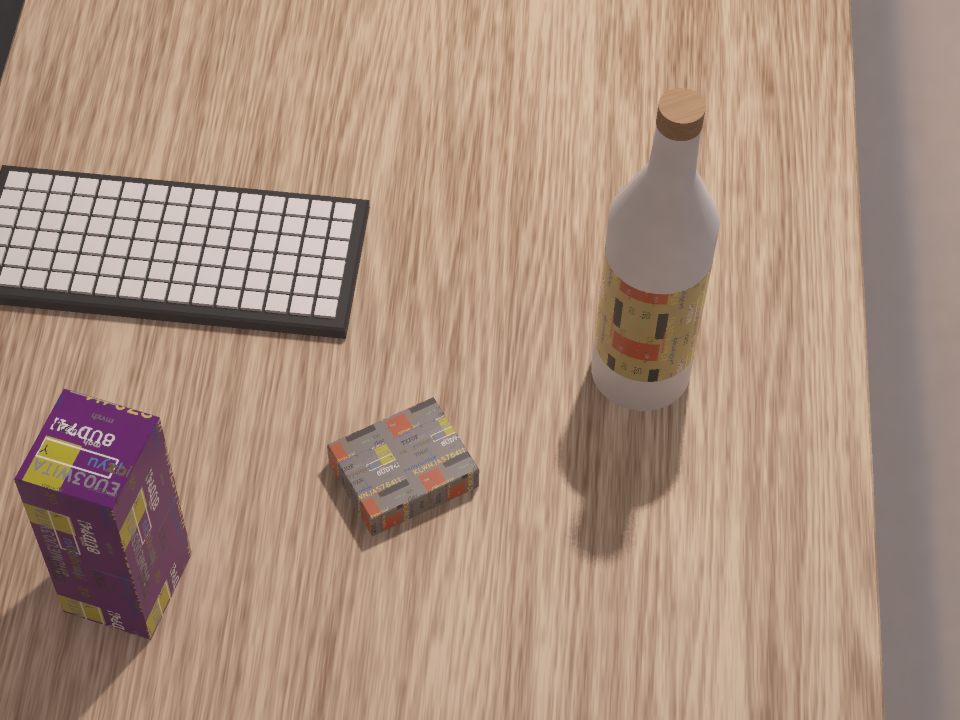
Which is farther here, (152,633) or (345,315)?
(345,315)

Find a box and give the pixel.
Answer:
[106, 512]

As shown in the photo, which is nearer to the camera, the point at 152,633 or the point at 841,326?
the point at 152,633

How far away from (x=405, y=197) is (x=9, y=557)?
43.1 centimetres

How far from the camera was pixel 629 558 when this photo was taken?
4.423 ft

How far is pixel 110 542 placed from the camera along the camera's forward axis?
3.917 ft

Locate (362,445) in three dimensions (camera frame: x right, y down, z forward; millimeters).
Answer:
(-85, 62, 1367)

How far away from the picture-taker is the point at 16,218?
1494 mm

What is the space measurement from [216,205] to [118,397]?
18.4 centimetres

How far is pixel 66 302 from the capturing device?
1450 millimetres

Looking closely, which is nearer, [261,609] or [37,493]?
[37,493]

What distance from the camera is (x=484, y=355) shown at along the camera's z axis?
144.4 centimetres

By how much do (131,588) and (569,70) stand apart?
0.623 m

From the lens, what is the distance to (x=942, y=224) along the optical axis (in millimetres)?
1393

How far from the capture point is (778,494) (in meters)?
1.380

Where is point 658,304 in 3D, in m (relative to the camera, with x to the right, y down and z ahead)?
(0.124, -0.038, 1.304)

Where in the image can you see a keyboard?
(179, 251)

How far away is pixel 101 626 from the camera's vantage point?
4.303 feet

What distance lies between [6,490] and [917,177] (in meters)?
0.746
